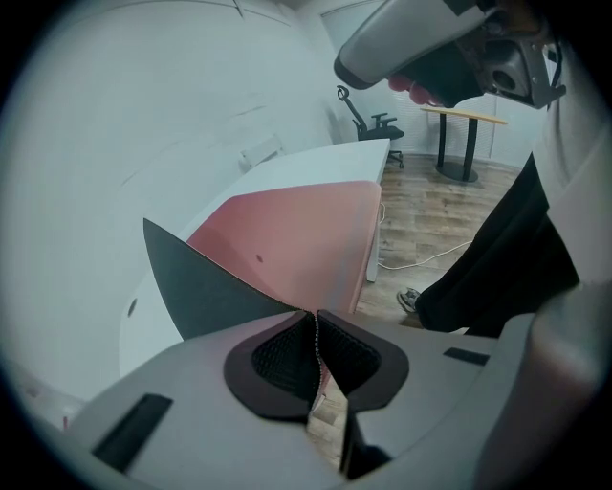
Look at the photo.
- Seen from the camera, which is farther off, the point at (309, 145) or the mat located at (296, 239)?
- The point at (309, 145)
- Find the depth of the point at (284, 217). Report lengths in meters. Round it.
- 0.23 meters
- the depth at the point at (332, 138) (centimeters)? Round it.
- 163 centimeters
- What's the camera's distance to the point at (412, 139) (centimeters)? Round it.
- 170 centimeters
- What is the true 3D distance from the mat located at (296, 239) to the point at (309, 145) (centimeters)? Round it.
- 141 centimeters
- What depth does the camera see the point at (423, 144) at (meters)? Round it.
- 1.68 meters
